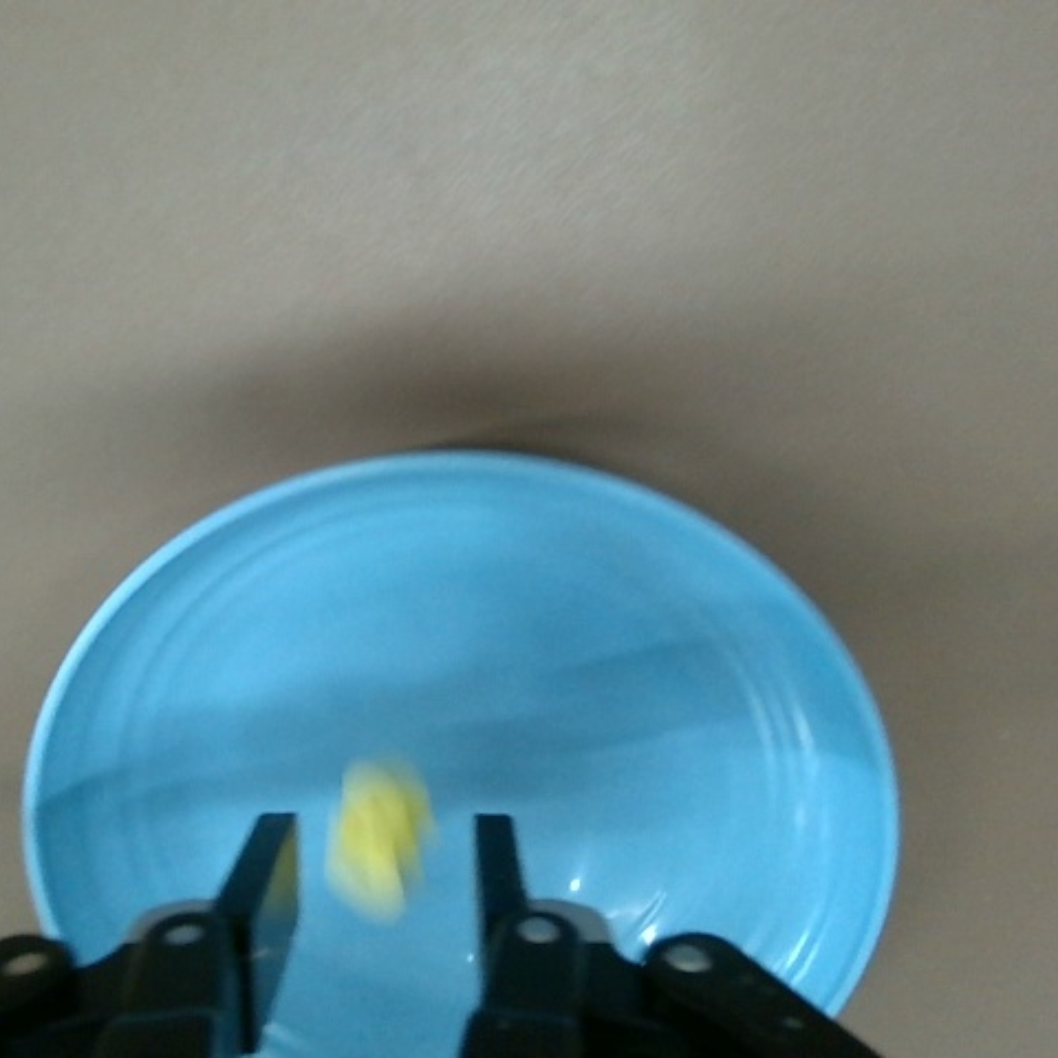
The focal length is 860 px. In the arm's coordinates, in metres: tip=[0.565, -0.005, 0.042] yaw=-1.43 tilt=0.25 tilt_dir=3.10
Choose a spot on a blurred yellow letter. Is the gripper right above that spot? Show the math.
Blurred yellow letter: at (382, 838)
Going straight down, the gripper lands at: (401, 739)
Gap right in the picture ≈ -0.005 m
Gap up in the picture ≈ -0.024 m
Picture right, in the arm's axes = (cos(yaw), sin(yaw)) = (cos(-1.43), sin(-1.43)) = (0.140, -0.990)
Picture up, in the arm's axes = (-sin(yaw), cos(yaw)) = (0.990, 0.140)
Move = gap right * picture right + gap up * picture up = -0.005 * (0.140, -0.990) + (-0.024) * (0.990, 0.140) = (-0.024, 0.002) m
Goal = tip + move = (0.565, -0.005) + (-0.024, 0.002) = (0.541, -0.003) m
Length of the move = sqrt((-0.024)^2 + 0.002^2) = 0.024 m
Lined up (within 0.02 m)? 0.024 >= 0.02, so no
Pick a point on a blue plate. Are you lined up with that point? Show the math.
Blue plate: at (607, 640)
Going straight down, the gripper lands at: (401, 739)
Gap right in the picture ≈ 0.047 m
Gap up in the picture ≈ 0.027 m
Picture right, in the arm's axes = (cos(yaw), sin(yaw)) = (cos(-1.43), sin(-1.43)) = (0.140, -0.990)
Picture up, in the arm's axes = (-sin(yaw), cos(yaw)) = (0.990, 0.140)
Move = gap right * picture right + gap up * picture up = 0.047 * (0.140, -0.990) + 0.027 * (0.990, 0.140) = (0.033, -0.043) m
Goal = tip + move = (0.565, -0.005) + (0.033, -0.043) = (0.598, -0.048) m
Length of the move = sqrt(0.033^2 + (-0.043)^2) = 0.054 m
Lined up (within 0.02 m)? 0.054 >= 0.02, so no
